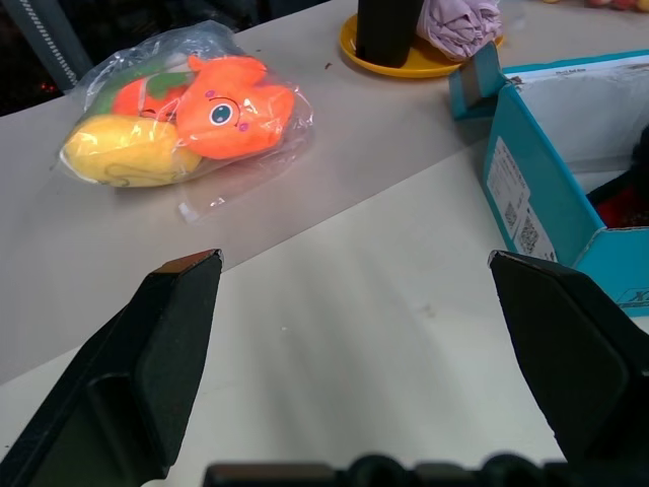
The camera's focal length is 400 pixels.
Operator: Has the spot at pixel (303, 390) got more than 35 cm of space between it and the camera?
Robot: No
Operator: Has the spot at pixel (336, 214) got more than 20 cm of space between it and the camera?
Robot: Yes
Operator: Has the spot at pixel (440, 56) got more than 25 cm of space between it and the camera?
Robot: Yes
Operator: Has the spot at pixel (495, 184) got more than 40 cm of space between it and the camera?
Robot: No
